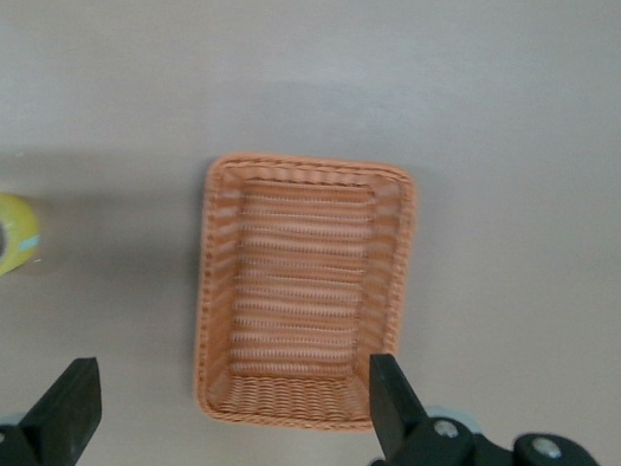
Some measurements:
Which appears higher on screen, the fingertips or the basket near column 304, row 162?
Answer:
the basket near column 304, row 162
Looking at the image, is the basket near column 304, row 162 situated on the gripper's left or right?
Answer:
right
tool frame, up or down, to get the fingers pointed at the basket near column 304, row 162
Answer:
up
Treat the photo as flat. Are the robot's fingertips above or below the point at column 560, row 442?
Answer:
above
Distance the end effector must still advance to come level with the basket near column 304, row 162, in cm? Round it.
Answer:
38 cm
